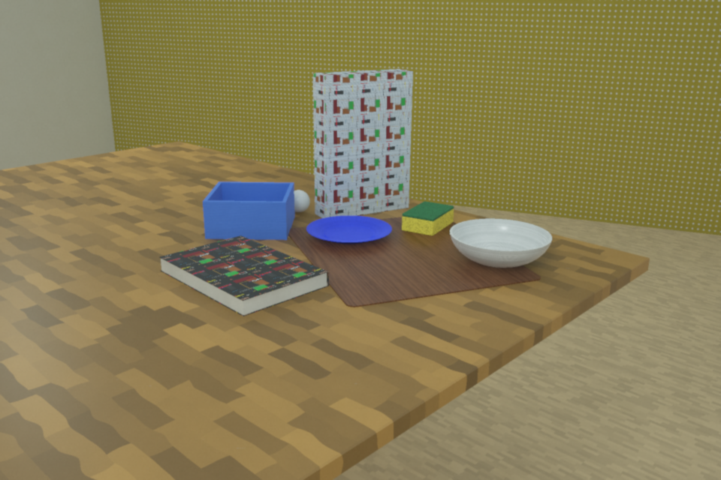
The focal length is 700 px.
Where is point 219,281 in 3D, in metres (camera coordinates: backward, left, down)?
(-1.112, 0.223, 0.066)

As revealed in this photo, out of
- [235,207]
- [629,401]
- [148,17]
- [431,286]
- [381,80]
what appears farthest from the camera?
[148,17]

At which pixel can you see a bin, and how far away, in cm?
(249, 213), 136.7 cm

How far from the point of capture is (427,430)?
7.160 ft

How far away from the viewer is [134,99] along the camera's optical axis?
5204mm

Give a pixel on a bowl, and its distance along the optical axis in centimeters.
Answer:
[502,240], 133.7 centimeters

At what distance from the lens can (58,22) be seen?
473.7 cm

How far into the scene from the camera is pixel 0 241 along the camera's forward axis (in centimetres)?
136.4

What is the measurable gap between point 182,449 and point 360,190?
866mm

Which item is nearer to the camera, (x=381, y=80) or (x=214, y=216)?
(x=214, y=216)

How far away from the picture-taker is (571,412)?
7.490 ft

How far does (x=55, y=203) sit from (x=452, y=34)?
310.7cm

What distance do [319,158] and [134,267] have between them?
45.4 cm

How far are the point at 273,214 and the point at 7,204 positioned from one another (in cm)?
67.7

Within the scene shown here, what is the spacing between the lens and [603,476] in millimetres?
1981

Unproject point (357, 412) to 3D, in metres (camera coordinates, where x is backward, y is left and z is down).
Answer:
(-0.813, 0.003, 0.201)

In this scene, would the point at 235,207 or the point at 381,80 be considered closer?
the point at 235,207

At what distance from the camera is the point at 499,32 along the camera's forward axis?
410.8 centimetres

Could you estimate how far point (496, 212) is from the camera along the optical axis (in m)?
4.391
